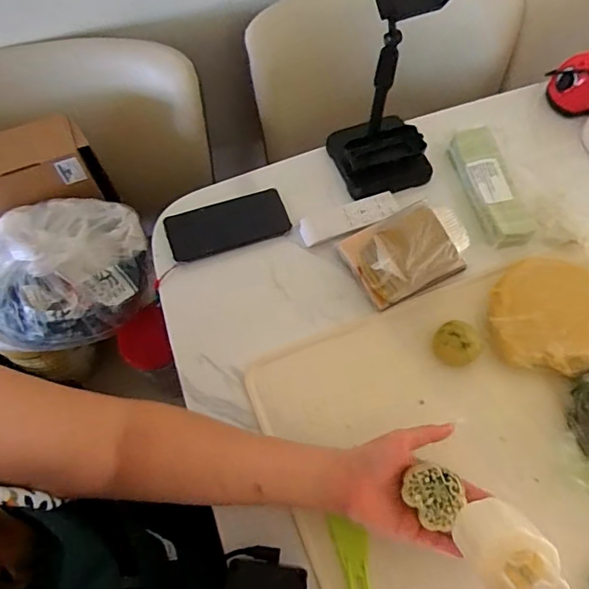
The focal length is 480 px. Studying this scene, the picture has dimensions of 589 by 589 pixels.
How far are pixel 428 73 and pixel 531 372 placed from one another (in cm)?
54.3

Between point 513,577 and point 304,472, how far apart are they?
17.9 cm

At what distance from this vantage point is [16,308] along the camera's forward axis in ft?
1.98

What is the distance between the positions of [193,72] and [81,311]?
1.207 feet

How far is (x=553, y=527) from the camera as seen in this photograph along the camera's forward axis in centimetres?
48.6

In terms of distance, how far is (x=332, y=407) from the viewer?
55.1 cm

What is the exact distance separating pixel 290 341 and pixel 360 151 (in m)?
0.29

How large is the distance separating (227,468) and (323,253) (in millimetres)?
306

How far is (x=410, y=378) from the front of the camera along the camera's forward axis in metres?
0.56

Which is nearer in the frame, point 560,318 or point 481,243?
point 560,318

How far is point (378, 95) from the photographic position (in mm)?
625

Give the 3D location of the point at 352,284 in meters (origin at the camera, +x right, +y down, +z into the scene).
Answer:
(0.073, -0.013, 0.605)

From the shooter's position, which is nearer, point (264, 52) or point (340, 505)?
point (340, 505)

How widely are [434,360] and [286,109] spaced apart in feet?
1.62

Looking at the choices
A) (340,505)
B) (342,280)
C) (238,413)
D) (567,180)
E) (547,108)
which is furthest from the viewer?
(547,108)

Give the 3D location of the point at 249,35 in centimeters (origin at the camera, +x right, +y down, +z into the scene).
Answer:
(-6.6, -37.9, 70.0)

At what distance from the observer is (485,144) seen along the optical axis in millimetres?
662

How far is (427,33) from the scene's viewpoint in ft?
2.53

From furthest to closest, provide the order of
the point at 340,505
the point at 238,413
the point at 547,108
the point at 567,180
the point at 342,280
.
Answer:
1. the point at 547,108
2. the point at 567,180
3. the point at 342,280
4. the point at 238,413
5. the point at 340,505

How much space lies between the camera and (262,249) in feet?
2.07

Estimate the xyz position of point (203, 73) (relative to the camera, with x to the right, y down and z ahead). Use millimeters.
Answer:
(-143, -346, 752)

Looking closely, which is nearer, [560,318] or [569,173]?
[560,318]

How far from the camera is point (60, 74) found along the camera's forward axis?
0.69 metres
